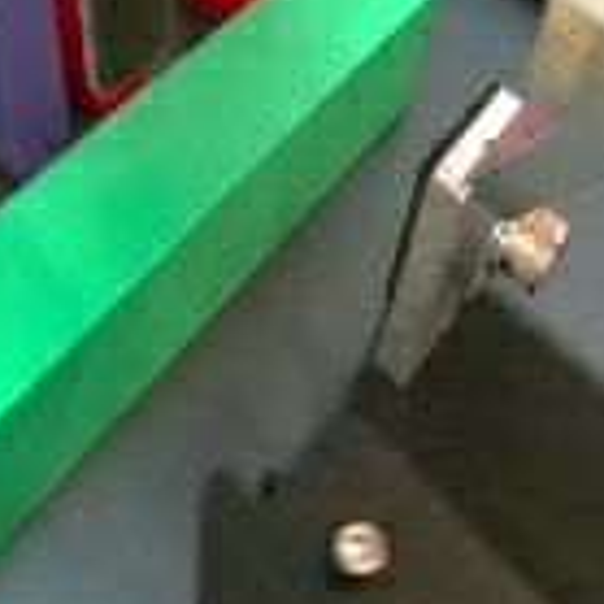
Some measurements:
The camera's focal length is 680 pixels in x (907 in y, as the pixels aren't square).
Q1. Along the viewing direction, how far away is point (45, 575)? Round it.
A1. 16 cm

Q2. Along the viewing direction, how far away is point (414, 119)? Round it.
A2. 26 cm

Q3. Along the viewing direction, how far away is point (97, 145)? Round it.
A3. 18 cm

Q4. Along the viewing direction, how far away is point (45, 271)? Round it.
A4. 15 cm

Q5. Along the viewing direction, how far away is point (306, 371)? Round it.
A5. 20 cm

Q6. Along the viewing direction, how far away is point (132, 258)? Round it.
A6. 16 cm

